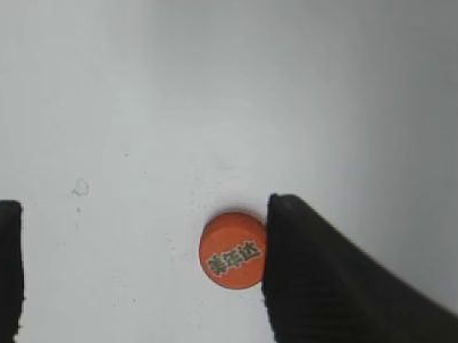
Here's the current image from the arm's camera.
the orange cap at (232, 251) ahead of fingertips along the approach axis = 8.5 centimetres.
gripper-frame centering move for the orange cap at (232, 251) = Right by 3.7 centimetres / down by 6.9 centimetres.
